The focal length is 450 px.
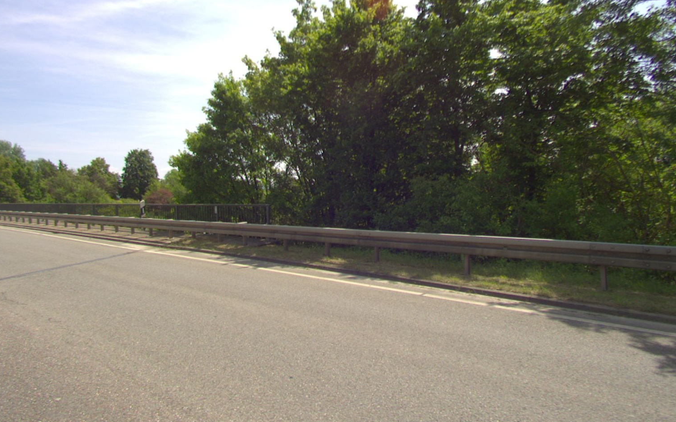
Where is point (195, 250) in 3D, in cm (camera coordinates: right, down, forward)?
(-409, 110, 1271)

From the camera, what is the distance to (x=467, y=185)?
477 inches

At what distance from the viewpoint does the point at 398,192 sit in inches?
527

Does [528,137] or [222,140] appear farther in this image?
[222,140]

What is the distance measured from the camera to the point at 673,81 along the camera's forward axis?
25.8 feet

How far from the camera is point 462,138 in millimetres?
10980

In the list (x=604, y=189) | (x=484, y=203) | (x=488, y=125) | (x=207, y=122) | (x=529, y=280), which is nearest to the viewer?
(x=529, y=280)

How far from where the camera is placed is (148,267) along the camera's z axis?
10.6 metres

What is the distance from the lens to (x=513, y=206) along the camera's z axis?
10.6 meters

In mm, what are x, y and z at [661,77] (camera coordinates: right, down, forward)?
(6697, -2706, 9450)

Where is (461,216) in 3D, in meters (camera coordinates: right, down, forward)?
(2.73, 0.12, 10.09)

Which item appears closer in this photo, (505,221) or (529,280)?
(529,280)

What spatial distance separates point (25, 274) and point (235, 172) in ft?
28.4

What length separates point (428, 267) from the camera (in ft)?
35.5

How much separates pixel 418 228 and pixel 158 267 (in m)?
6.85

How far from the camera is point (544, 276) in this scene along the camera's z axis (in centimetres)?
843

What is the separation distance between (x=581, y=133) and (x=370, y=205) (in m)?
5.79

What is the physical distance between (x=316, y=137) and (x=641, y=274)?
10.0 meters

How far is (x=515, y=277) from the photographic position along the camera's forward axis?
349 inches

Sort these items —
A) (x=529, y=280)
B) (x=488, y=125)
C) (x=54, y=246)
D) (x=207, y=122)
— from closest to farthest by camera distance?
(x=529, y=280) → (x=488, y=125) → (x=54, y=246) → (x=207, y=122)

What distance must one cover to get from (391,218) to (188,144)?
36.1 feet

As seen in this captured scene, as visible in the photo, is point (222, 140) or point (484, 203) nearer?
point (484, 203)

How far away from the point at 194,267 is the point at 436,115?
719 cm
